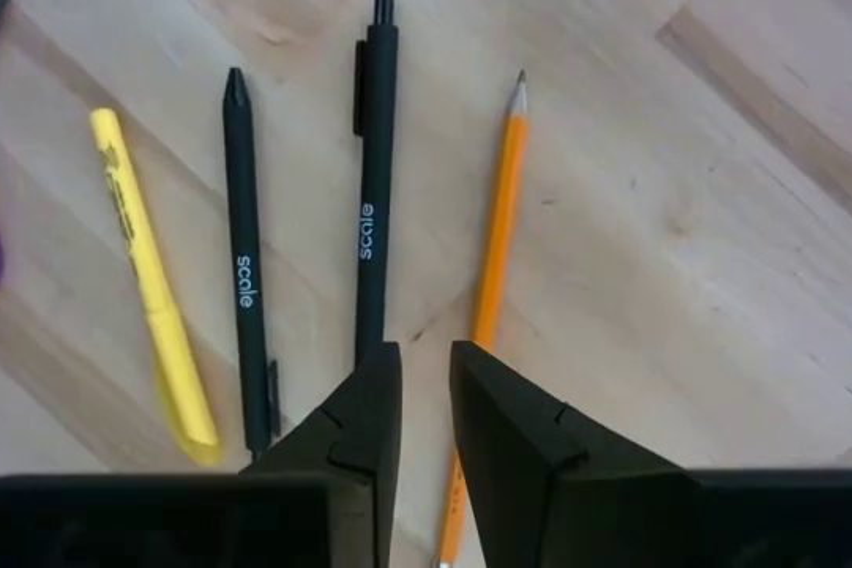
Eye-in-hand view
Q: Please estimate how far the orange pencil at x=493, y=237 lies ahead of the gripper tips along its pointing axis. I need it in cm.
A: 6.8 cm
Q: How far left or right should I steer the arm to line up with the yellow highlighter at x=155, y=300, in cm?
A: 9.7 cm to the left
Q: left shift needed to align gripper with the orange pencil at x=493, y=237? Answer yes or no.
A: no
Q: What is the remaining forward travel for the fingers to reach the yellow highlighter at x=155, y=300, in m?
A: 0.081 m
